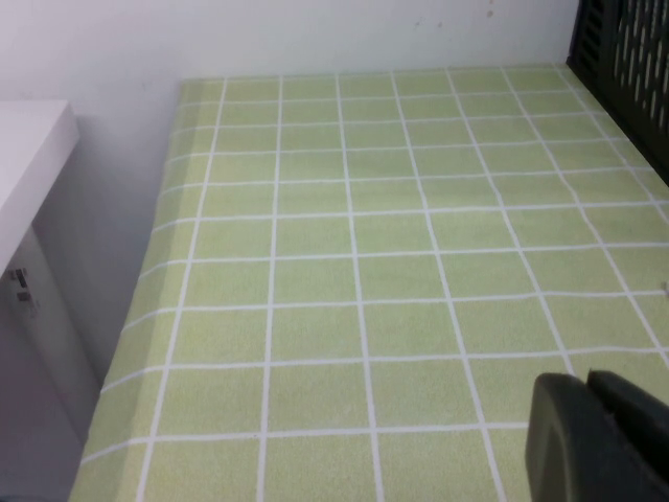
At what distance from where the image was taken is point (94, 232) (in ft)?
2.204

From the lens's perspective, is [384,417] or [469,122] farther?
[469,122]

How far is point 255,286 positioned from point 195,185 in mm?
119

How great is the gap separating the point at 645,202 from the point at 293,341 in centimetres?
25.4

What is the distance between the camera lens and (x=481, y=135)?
49.3cm

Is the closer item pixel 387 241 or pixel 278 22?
pixel 387 241

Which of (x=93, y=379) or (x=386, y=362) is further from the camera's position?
(x=93, y=379)

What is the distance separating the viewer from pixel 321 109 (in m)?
0.534

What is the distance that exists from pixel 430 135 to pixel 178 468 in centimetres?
31.8

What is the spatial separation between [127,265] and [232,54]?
0.268 meters

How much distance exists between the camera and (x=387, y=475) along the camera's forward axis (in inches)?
10.87

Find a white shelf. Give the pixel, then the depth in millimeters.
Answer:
(26, 157), 496 millimeters

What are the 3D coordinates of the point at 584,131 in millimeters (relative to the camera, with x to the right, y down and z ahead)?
(191, -97, 493)

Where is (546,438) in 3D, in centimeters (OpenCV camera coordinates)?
(3.4, 3.0, 10.6)

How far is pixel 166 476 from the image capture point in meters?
0.278

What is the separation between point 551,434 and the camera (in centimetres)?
10.2

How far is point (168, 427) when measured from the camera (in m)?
0.298

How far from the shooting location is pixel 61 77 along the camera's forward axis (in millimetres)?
569
